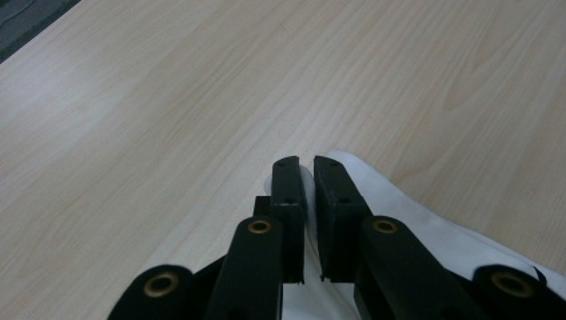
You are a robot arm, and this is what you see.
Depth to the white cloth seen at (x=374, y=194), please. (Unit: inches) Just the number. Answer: 8.2
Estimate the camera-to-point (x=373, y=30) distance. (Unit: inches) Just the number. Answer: 10.4
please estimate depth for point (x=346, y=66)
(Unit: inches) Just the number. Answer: 9.9
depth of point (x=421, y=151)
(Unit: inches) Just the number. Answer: 8.7
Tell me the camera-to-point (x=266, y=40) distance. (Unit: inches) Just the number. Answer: 10.4
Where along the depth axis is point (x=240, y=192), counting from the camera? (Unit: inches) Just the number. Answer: 8.5
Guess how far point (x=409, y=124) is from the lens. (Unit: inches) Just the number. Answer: 9.1
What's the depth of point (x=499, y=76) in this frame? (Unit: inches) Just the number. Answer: 9.6
